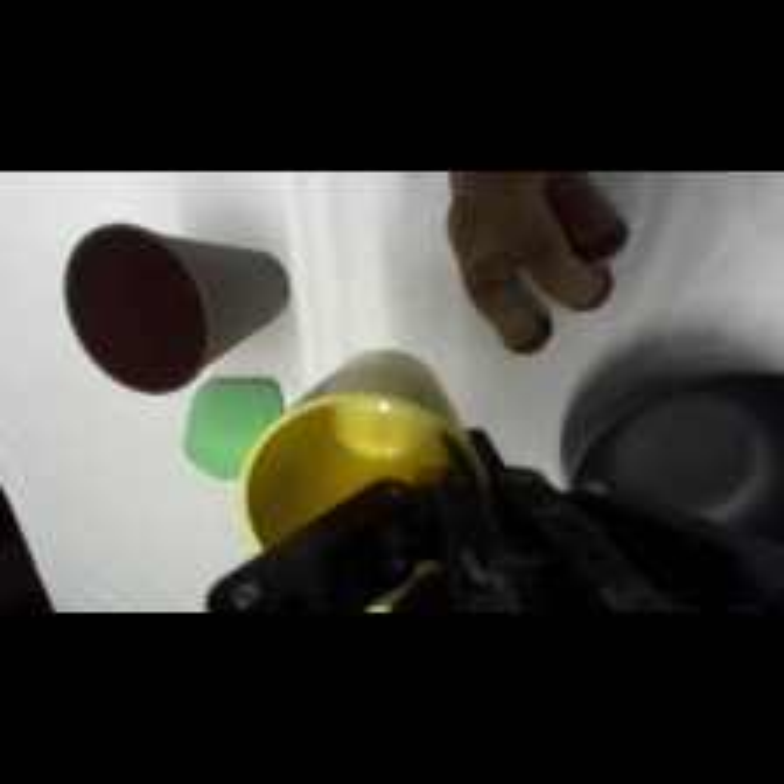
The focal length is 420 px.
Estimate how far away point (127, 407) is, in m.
0.430
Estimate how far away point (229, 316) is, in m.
0.254
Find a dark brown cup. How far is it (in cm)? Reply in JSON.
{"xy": [152, 313], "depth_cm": 28.3}
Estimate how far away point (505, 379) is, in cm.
33.2
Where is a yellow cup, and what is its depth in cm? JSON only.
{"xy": [386, 435], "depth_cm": 20.1}
